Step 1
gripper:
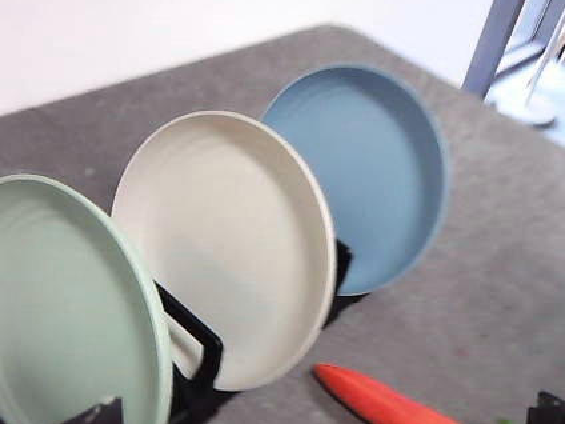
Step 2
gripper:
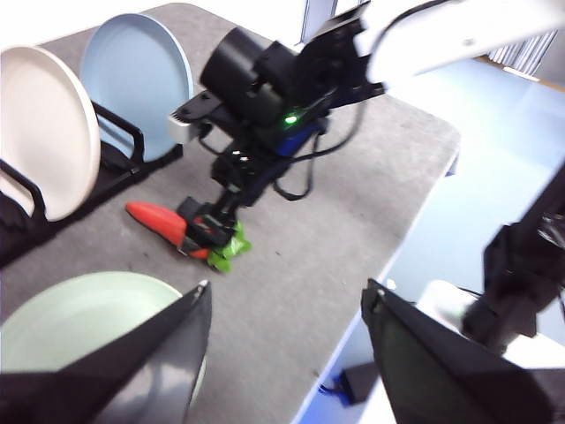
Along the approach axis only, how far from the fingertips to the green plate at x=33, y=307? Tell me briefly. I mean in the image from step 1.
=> 251 mm ahead.
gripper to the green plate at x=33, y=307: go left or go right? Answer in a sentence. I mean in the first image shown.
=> The answer is left.
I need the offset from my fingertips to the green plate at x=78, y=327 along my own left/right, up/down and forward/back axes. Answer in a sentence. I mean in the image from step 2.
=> It needs 216 mm to the left, 184 mm down and 233 mm forward.
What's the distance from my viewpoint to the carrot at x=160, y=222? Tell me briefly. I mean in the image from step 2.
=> 500 mm from the camera.
